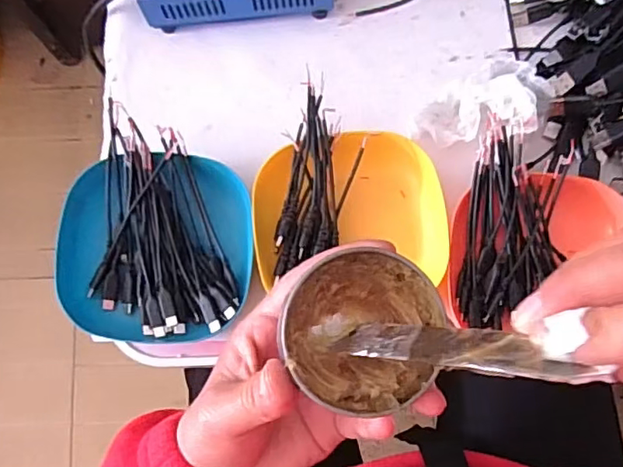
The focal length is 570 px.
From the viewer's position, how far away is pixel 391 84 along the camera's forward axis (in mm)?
486

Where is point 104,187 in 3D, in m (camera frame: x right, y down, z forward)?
(-0.150, -0.029, 0.449)

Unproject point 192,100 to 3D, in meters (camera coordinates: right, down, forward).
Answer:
(-0.093, -0.102, 0.498)

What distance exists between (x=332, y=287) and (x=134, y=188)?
26.3 centimetres

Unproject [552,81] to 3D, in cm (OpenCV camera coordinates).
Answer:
(18.6, -11.2, 44.1)

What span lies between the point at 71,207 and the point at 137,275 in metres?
0.066

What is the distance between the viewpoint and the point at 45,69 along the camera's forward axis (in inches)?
44.82

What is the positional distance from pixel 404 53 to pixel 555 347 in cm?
38.3

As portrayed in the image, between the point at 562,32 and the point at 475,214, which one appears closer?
the point at 475,214

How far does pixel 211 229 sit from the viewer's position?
0.446 meters

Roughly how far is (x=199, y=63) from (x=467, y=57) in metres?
0.220

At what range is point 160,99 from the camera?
1.635ft

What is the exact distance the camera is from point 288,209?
43.4 centimetres

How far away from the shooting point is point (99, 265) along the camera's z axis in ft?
1.457

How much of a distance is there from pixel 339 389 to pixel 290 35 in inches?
14.34

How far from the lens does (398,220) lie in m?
0.449

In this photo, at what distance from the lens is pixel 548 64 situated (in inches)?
17.91

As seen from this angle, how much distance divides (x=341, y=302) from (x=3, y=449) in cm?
92.6

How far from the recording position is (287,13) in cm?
51.3
